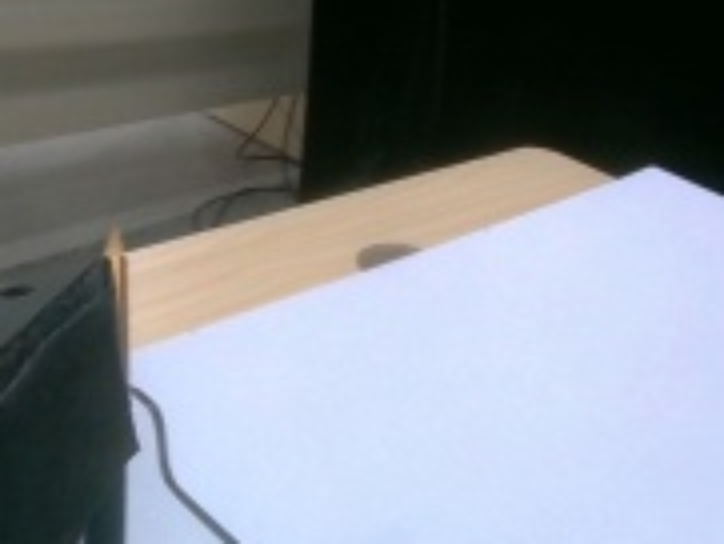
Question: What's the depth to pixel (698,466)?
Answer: 34.3cm

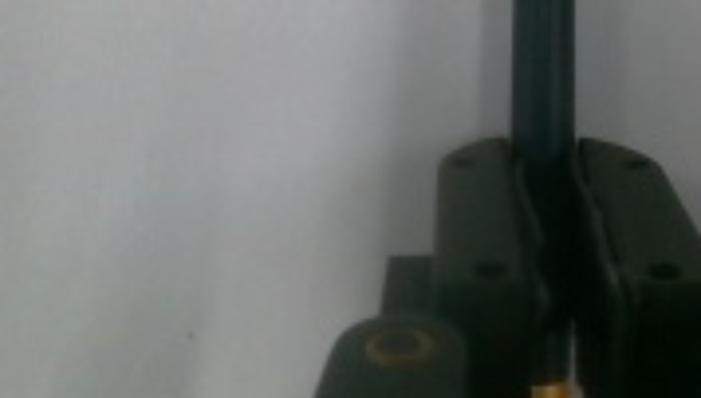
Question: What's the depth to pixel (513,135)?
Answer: 10.0cm

